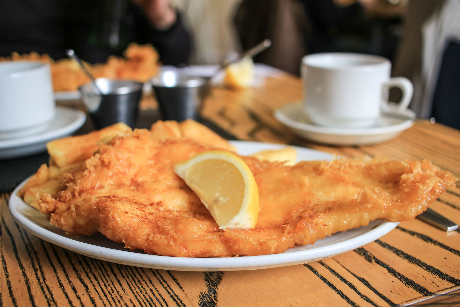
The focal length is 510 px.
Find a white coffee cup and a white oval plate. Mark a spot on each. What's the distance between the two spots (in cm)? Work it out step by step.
White coffee cup: at (349, 89), depth ≈ 56.4 cm
White oval plate: at (166, 262), depth ≈ 30.4 cm
Difference across the image ≈ 21.9 cm
Depth difference = 56.4 - 30.4 = 26.0 cm
Straight-line distance = √(difference across the image² + depth difference²) = √(21.9² + 26.0²) = 34.0 cm
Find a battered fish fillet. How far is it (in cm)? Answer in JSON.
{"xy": [190, 228], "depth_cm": 32.7}
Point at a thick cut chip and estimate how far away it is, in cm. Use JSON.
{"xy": [81, 144], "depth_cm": 42.4}
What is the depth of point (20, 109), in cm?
53.2
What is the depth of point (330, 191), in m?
0.36
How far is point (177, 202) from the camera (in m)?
0.36
